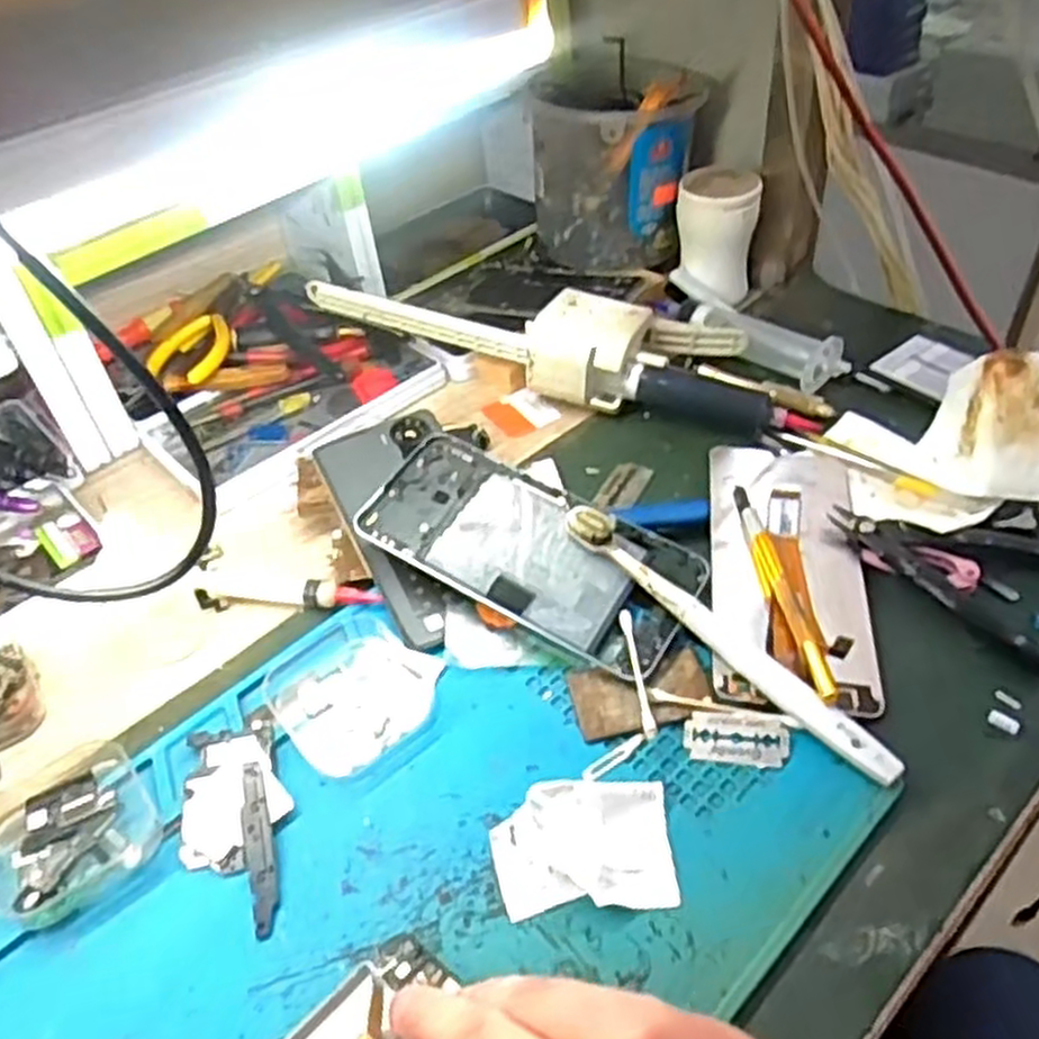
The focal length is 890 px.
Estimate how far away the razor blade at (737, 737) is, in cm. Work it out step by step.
Opposite edges: (683, 731), (790, 744)
Actual size ≈ 4.6 cm
Size in pixels = √((790 - 683)² + (744 - 731)²) = 108 px
Distance = focal length × actual size / size in pixels = 890 × 4.6 / 108 = 37.9 cm
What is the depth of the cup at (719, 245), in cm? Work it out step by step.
Opposite edges: (723, 167), (703, 300)
Actual size ≈ 9.2 cm
Size in pixels = √((723 - 703)² + (300 - 167)²) = 134 px
Distance = focal length × actual size / size in pixels = 890 × 9.2 / 134 = 61.1 cm
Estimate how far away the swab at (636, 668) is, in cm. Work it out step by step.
Opposite edges: (624, 610), (652, 738)
Actual size ≈ 5.9 cm
Size in pixels = √((652 - 624)² + (738 - 610)²) = 131 px
Distance = focal length × actual size / size in pixels = 890 × 5.9 / 131 = 40.1 cm
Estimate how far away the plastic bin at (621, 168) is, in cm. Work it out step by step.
Opposite edges: (617, 38), (617, 269)
Actual size ≈ 16.7 cm
Size in pixels = 269 - 38 = 231 px
Distance = focal length × actual size / size in pixels = 890 × 16.7 / 231 = 64.3 cm
